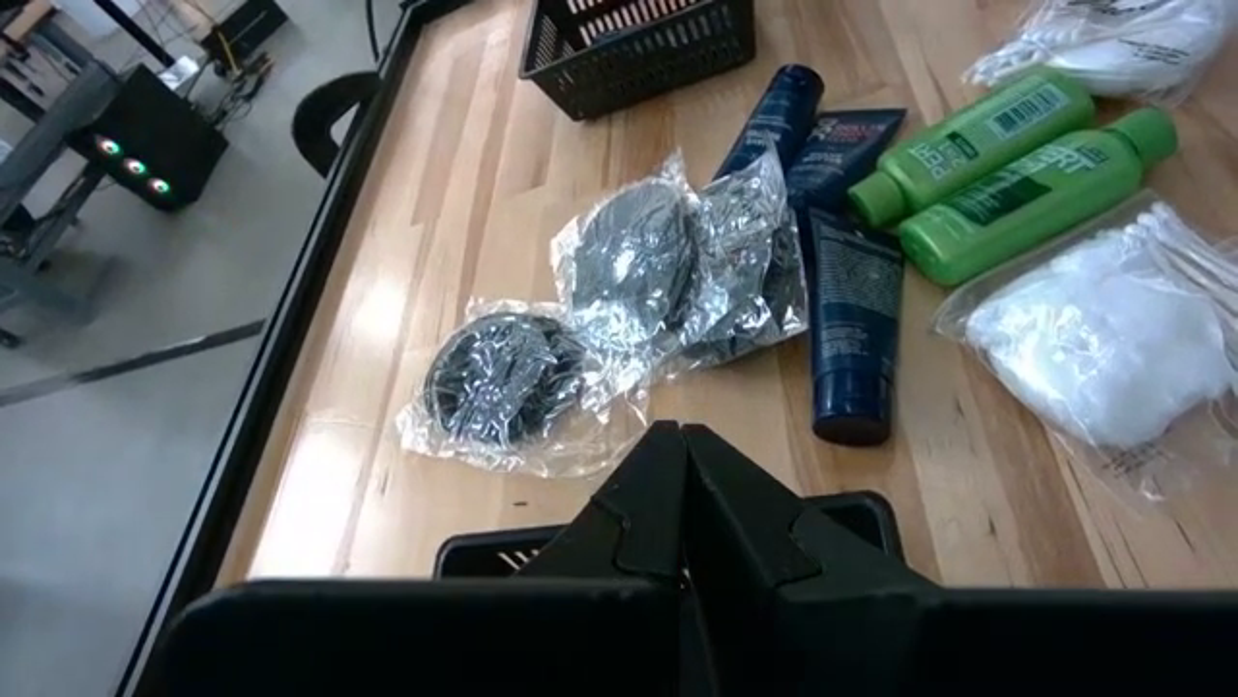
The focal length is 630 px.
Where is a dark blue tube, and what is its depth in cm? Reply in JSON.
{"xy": [780, 122], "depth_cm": 31.9}
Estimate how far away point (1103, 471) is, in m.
0.20
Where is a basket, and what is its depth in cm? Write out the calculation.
Pixel: (616, 51)
Edge pixels: (523, 60), (751, 60)
Size in the image = 751 - 523 = 228 px
True size ~ 14.9 cm
Depth = focal length * true size / size in the image = 630 * 14.9 / 228 = 41.2 cm
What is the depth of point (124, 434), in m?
2.19
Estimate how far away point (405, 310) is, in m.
0.41
